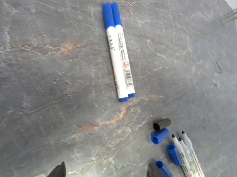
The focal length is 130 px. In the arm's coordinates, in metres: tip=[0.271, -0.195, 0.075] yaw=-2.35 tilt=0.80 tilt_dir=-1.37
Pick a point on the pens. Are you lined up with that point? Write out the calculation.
Pens: pixel (118, 60)
Where the gripper would land if it went straight down: (75, 156)
Gap right in the picture ≈ 0.051 m
Gap up in the picture ≈ 0.118 m
Picture right, in the arm's axes = (cos(yaw), sin(yaw)) = (cos(-2.35), sin(-2.35)) = (-0.703, -0.711)
Picture up, in the arm's axes = (-sin(yaw), cos(yaw)) = (0.711, -0.703)
Move = gap right × picture right + gap up × picture up = 0.051 × (-0.703, -0.711) + 0.118 × (0.711, -0.703) = (0.048, -0.119) m
New position = tip + move = (0.271, -0.195) + (0.048, -0.119) = (0.319, -0.314) m
Distance to move = √(0.048² + (-0.119)²) = 0.128 m
Lined up (within 0.02 m)? 0.128 ≥ 0.02, so no
